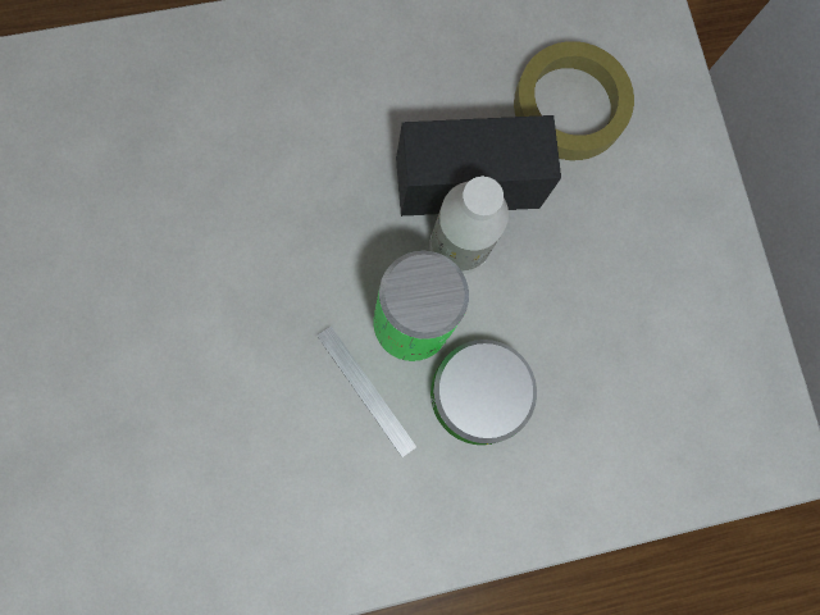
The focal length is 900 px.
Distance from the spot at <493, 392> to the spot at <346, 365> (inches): 4.9
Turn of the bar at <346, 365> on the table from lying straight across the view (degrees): 54
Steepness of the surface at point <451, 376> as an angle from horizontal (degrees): 0
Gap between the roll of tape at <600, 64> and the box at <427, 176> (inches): 0.2
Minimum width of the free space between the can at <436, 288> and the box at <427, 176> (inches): 2.5
